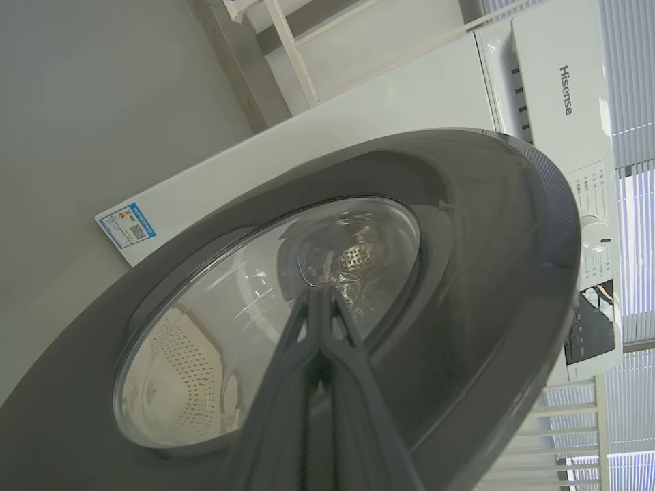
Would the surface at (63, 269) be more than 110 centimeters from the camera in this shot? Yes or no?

No

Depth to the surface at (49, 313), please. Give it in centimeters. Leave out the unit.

50.9

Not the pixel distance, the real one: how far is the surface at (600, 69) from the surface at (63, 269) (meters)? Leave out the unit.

0.783

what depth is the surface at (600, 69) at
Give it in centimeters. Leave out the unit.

33.1

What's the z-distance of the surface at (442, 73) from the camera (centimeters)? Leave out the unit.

35.2

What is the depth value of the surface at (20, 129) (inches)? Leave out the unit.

20.4

